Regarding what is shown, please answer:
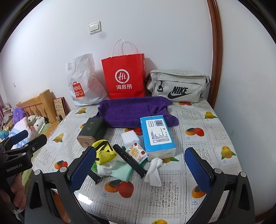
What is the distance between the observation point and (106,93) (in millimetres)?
659

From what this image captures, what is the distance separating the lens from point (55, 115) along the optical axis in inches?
33.81

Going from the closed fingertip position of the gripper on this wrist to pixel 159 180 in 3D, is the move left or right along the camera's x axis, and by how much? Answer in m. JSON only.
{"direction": "right", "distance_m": 0.051}

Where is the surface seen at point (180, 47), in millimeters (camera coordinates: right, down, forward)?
(251, -439, 529)

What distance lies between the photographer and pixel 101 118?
1.365 feet

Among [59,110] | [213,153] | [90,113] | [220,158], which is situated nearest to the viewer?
[220,158]

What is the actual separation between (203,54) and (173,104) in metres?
0.42

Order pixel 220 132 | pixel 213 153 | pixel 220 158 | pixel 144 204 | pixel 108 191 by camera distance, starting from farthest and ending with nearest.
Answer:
pixel 220 132
pixel 213 153
pixel 220 158
pixel 108 191
pixel 144 204

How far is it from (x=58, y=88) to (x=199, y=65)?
47.18 inches

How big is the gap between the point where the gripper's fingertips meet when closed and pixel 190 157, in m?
0.06

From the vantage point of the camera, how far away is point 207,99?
0.70 meters

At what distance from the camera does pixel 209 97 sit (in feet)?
2.21

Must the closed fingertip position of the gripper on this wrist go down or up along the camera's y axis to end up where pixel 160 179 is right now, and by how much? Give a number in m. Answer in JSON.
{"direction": "down", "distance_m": 0.132}

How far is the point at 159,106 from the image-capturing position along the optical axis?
0.54 meters

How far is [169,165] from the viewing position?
291 millimetres

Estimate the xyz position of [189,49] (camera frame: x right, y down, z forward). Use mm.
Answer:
(314, -432, 526)

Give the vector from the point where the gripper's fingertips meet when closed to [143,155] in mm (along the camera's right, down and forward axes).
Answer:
(7, 72, 159)

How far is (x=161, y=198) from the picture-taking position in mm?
215

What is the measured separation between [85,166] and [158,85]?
1.861 feet

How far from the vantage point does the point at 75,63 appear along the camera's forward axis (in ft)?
1.50

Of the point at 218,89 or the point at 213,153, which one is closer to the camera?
the point at 213,153

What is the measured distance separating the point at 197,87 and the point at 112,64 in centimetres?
49.7

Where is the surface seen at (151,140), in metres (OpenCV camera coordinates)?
(0.033, 0.070, 0.308)

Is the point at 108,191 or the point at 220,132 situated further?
the point at 220,132

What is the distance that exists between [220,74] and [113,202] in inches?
33.96

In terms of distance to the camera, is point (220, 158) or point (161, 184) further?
point (220, 158)

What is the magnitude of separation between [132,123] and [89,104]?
1.239ft
